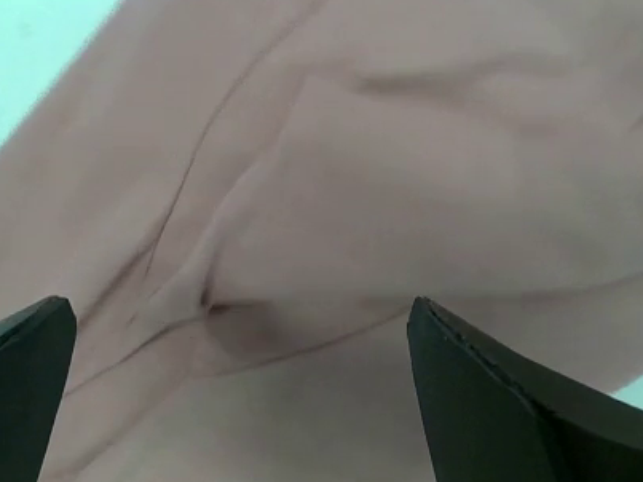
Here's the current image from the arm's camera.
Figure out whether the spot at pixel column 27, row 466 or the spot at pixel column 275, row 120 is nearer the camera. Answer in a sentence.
Of the spot at pixel column 275, row 120 and the spot at pixel column 27, row 466, the one in front from the camera's view is the spot at pixel column 27, row 466.

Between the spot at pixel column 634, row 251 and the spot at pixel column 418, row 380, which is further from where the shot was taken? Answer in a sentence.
Of the spot at pixel column 418, row 380 and the spot at pixel column 634, row 251, the more remote from the camera is the spot at pixel column 634, row 251.

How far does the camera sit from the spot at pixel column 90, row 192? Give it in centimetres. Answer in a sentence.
The camera sees the spot at pixel column 90, row 192 at a depth of 25.3 cm.

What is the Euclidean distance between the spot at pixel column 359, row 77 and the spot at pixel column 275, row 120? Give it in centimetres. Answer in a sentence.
A straight line from the spot at pixel column 359, row 77 to the spot at pixel column 275, row 120 would be 3.5 cm long.

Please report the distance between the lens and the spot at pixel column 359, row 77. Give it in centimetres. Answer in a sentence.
The image puts the spot at pixel column 359, row 77 at a depth of 23.1 cm.

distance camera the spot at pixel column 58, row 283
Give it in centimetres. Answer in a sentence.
Along the camera's viewing axis, the spot at pixel column 58, row 283 is 26.1 cm out.

